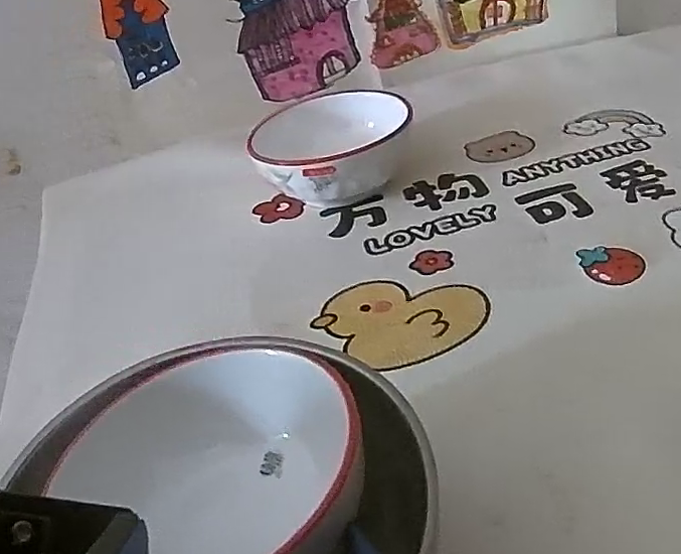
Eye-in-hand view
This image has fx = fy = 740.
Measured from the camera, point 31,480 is 17 cm away.
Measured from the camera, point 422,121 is 46 cm away.
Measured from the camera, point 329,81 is 51 cm away.
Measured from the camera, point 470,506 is 22 cm away.
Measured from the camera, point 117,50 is 47 cm away.
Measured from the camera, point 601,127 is 41 cm away.
